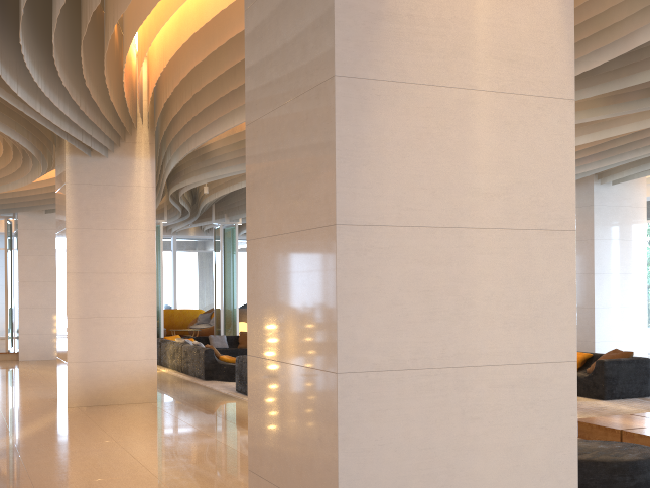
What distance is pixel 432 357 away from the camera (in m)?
3.90

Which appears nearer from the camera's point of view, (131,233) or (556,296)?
(556,296)

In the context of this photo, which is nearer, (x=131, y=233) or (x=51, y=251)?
(x=131, y=233)

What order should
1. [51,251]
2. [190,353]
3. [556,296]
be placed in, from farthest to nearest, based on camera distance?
[51,251]
[190,353]
[556,296]

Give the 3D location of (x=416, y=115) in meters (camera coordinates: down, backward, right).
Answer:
(-0.56, -3.93, 0.40)

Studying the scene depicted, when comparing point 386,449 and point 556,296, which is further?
point 556,296

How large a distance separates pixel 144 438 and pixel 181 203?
10.3 m

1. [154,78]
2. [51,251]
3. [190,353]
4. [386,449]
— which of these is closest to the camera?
[386,449]

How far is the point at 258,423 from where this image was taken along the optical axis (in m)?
4.69

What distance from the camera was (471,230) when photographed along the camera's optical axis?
4.01 m

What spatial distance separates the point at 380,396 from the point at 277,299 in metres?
0.87

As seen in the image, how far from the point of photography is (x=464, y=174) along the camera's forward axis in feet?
13.2

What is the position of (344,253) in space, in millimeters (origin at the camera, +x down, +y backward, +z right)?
(41, -3769, 81)

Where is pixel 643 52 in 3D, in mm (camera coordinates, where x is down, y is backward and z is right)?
(-1726, -8063, 2881)

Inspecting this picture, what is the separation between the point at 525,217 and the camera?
4.13 meters

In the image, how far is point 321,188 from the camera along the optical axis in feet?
12.8

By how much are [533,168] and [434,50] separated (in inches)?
28.4

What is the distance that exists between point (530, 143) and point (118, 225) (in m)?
9.60

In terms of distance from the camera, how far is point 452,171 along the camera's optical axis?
3.99 meters

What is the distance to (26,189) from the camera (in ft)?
64.5

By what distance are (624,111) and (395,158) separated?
6.48 metres

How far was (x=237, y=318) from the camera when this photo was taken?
2376 cm

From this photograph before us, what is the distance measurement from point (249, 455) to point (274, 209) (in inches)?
54.1
